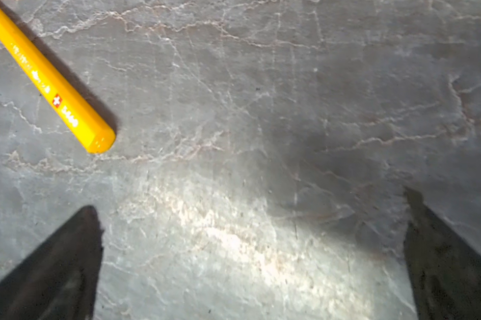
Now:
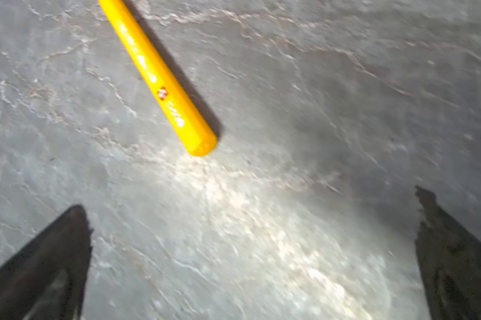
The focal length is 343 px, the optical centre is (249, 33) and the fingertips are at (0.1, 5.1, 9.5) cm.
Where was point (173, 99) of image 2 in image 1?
[67, 104]
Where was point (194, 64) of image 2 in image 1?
[87, 68]
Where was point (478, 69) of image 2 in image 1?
[314, 10]
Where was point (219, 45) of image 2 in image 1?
[107, 44]
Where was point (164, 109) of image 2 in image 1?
[61, 116]
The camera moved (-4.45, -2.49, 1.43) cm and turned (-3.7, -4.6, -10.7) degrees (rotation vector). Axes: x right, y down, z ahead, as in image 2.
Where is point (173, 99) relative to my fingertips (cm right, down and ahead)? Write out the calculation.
In image 1: (67, 104)
Lens distortion: small
Corrected for the turn = (67, 104) rotated by (3.7, 4.6, 10.7) degrees = (95, 48)
Disparity in x = 95 − 173 = -78 px
Pixels from centre = 95 − 249 = -154 px
Depth = (focal length × move right − pixels from centre × move ahead) / disparity = (343 × (-4.45) − (-154) × 1.43) / (-78) = (-1526.35 − (-220.22)) / (-78) = -1306.13 / (-78) = 16.7 cm
Right of the camera ≈ -3.7 cm
Down from the camera ≈ 3.0 cm
Offset = (right, down, depth) − fingertips = (-3.7, 3.0, 16.7) − (0.1, 5.1, 9.5) = (-3.8, -2.1, 7.2) cm
Between the fingers? no
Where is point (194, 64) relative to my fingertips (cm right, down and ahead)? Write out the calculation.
In image 1: (87, 68)
Lens distortion: small
Corrected for the turn = (87, 68) rotated by (3.7, 4.6, 10.7) degrees = (118, 18)
Disparity in x = 118 − 194 = -76 px
Pixels from centre = 118 − 249 = -131 px
Depth = (focal length × move right − pixels from centre × move ahead) / disparity = (343 × (-4.45) − (-131) × 1.43) / (-76) = (-1526.35 − (-187.33)) / (-76) = -1339.02 / (-76) = 17.6 cm
Right of the camera = (x − centre x) × depth / focal length = (194 − 249) × 17.6 / 343 = -2.8 cm
Down from the camera = (y − centre y) × depth / focal length = (64 − 33) × 17.6 / 343 = 1.6 cm
Offset = (right, down, depth) − fingertips = (-2.8, 1.6, 17.6) − (0.1, 5.1, 9.5) = (-2.9, -3.5, 8.1) cm
Between the fingers? no
